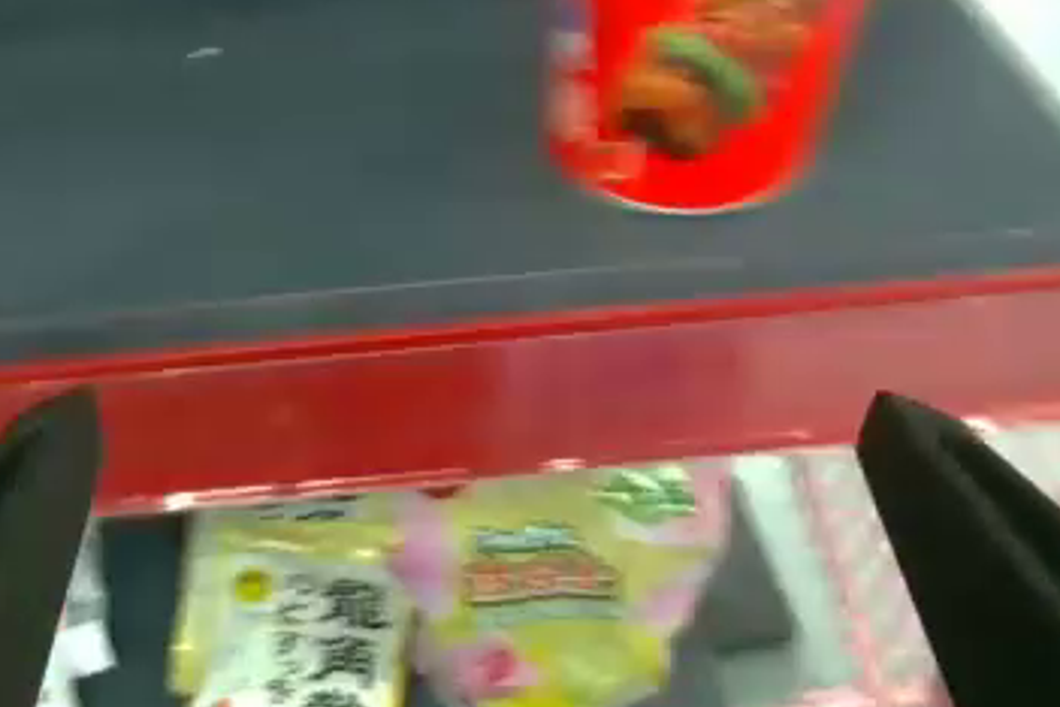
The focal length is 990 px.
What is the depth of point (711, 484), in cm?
46.7
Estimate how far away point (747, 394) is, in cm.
23.4
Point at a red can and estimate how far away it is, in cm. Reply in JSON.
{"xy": [711, 1], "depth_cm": 19.4}
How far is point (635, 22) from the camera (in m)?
0.20
